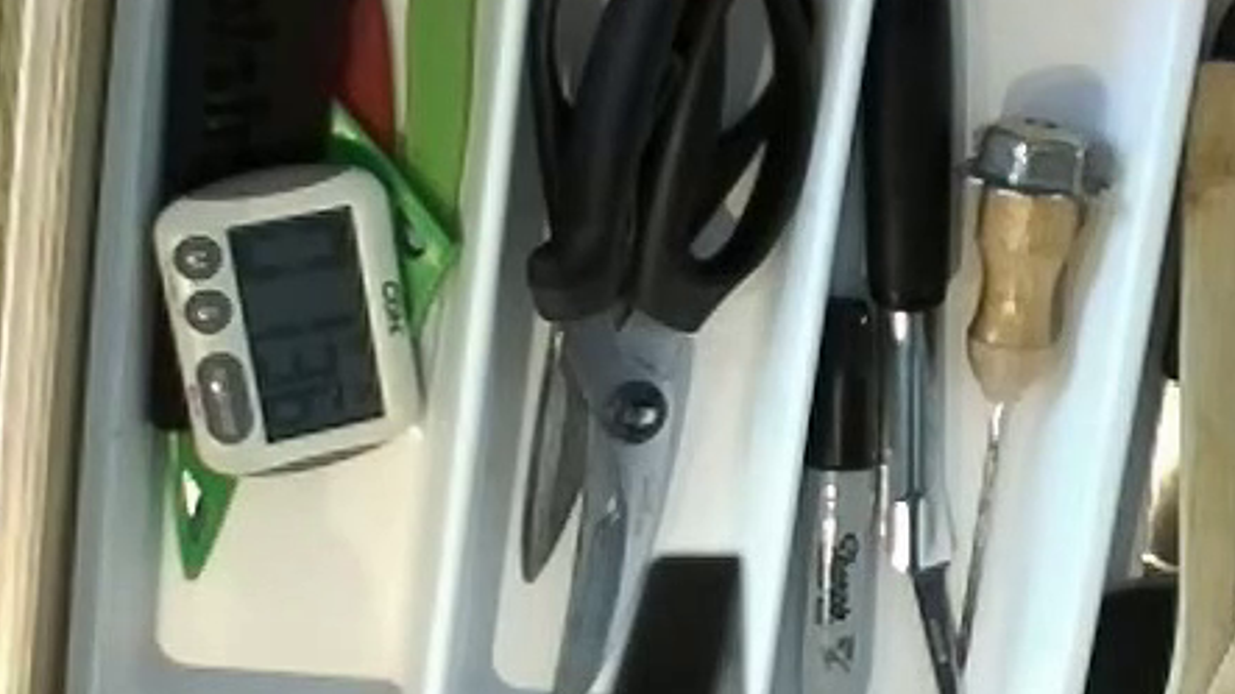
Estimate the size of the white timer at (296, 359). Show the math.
Actual span ~ 8.3 cm
Edges: (259, 174), (317, 461)
Apparent span = sqrt((317 - 259)**2 + (461 - 174)**2) = 293 px
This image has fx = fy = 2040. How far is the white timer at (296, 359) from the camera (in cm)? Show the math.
Distance = focal length * actual span / apparent span = 2040 * 8.3 / 293 = 57.8 cm
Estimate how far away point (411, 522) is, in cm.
60.6
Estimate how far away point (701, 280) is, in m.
0.583
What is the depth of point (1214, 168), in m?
0.598
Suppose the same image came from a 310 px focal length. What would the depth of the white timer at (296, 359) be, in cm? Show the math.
Distance = focal length * actual span / apparent span = 310 * 8.3 / 293 = 8.8 cm
